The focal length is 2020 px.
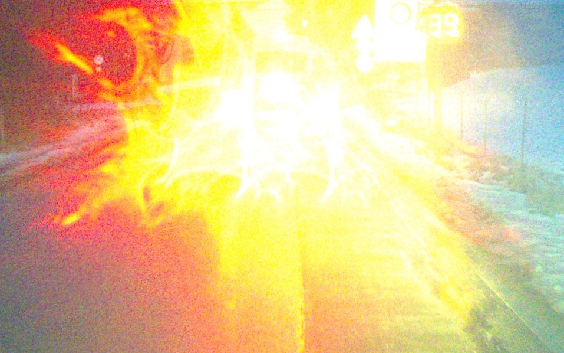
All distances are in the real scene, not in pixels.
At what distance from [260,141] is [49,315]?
17985 millimetres

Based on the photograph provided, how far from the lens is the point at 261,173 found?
29626mm

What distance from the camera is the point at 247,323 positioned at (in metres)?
11.3

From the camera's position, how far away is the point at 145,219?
64.8ft

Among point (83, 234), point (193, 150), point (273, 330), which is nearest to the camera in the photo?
point (273, 330)

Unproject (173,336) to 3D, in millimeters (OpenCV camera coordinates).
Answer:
(-578, 848, 10858)

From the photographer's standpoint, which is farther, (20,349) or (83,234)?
(83,234)

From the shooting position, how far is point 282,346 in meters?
10.4

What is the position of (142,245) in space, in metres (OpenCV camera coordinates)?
(-1.12, 0.55, 16.39)

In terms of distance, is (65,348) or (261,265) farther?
(261,265)

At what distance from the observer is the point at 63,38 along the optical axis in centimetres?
5033

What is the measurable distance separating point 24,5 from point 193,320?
3969 cm

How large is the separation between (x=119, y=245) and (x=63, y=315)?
527cm

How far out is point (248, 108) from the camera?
97.3ft

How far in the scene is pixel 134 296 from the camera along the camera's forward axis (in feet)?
42.5

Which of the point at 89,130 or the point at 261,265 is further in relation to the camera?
the point at 89,130

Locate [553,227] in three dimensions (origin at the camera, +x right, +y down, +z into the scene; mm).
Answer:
(2416, 454, 17971)

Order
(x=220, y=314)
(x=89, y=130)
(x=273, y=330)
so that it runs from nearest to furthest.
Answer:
(x=273, y=330), (x=220, y=314), (x=89, y=130)

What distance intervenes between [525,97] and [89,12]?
36.3 feet

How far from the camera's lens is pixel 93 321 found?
1145 centimetres

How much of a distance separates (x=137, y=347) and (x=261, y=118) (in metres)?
19.4

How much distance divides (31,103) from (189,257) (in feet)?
116

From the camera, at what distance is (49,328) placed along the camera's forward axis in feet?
37.2
